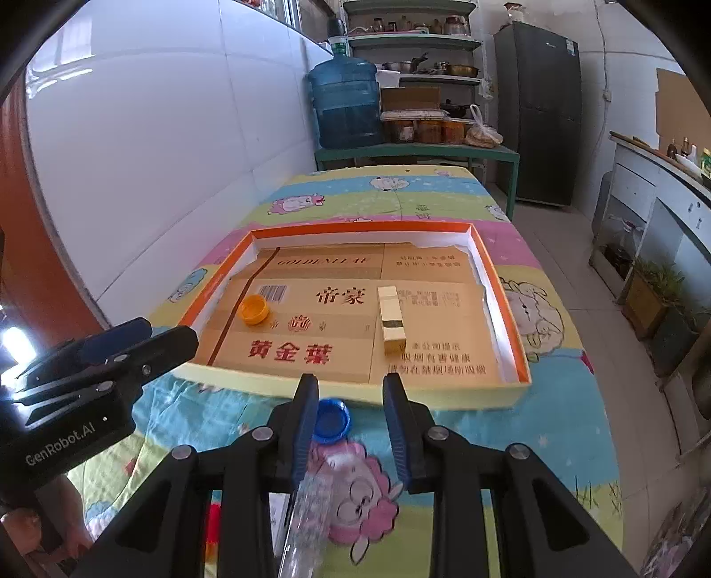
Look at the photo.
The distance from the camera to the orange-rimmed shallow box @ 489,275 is 24 cm.
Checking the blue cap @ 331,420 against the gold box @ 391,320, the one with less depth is the blue cap.
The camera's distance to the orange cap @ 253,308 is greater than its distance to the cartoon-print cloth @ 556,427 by 11 cm.
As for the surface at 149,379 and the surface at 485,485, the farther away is the surface at 149,379.
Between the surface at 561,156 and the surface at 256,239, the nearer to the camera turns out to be the surface at 256,239.
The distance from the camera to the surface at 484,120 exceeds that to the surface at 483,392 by 130 cm.
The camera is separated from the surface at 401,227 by 32 cm.
